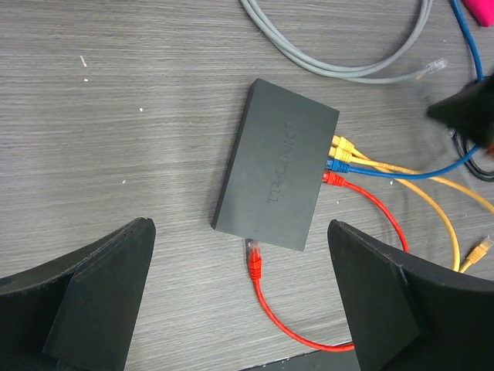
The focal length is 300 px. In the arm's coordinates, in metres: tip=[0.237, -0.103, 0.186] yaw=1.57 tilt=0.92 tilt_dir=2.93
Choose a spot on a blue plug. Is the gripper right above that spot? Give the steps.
Blue plug: at (333, 164)
Spot straight below the gripper: (198, 207)
Offset right in the picture ≈ 0.147 m
Offset up in the picture ≈ 0.047 m
Picture right, in the arm's axes = (cos(yaw), sin(yaw)) = (cos(1.57), sin(1.57)) = (0.001, 1.000)
Picture up, in the arm's axes = (-sin(yaw), cos(yaw)) = (-1.000, 0.001)
Move = offset right * picture right + offset up * picture up = 0.147 * (0.001, 1.000) + 0.047 * (-1.000, 0.001) = (-0.047, 0.147) m
Goal = tip + move = (0.237, -0.103) + (-0.047, 0.147) = (0.190, 0.044) m
Distance to move = sqrt((-0.047)^2 + 0.147^2) = 0.154 m
Lined up (within 0.02 m)? 0.154 >= 0.02, so no
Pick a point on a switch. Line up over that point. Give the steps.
Switch: at (278, 174)
Spot straight below the gripper: (198, 207)
Offset right in the picture ≈ 0.078 m
Offset up in the picture ≈ 0.034 m
Picture right, in the arm's axes = (cos(yaw), sin(yaw)) = (cos(1.57), sin(1.57)) = (0.001, 1.000)
Picture up, in the arm's axes = (-sin(yaw), cos(yaw)) = (-1.000, 0.001)
Move = offset right * picture right + offset up * picture up = 0.078 * (0.001, 1.000) + 0.034 * (-1.000, 0.001) = (-0.034, 0.078) m
Goal = tip + move = (0.237, -0.103) + (-0.034, 0.078) = (0.203, -0.025) m
Distance to move = sqrt((-0.034)^2 + 0.078^2) = 0.085 m
Lined up before moving (within 0.02 m)? 0.085 >= 0.02, so no
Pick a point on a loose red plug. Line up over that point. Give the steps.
Loose red plug: at (253, 259)
Spot straight below the gripper: (198, 207)
Offset right in the picture ≈ 0.056 m
Offset up in the picture ≈ -0.055 m
Picture right, in the arm's axes = (cos(yaw), sin(yaw)) = (cos(1.57), sin(1.57)) = (0.001, 1.000)
Picture up, in the arm's axes = (-sin(yaw), cos(yaw)) = (-1.000, 0.001)
Move = offset right * picture right + offset up * picture up = 0.056 * (0.001, 1.000) + (-0.055) * (-1.000, 0.001) = (0.055, 0.056) m
Goal = tip + move = (0.237, -0.103) + (0.055, 0.056) = (0.292, -0.047) m
Distance to move = sqrt(0.055^2 + 0.056^2) = 0.078 m
Lined up before moving (within 0.02 m)? 0.078 >= 0.02, so no
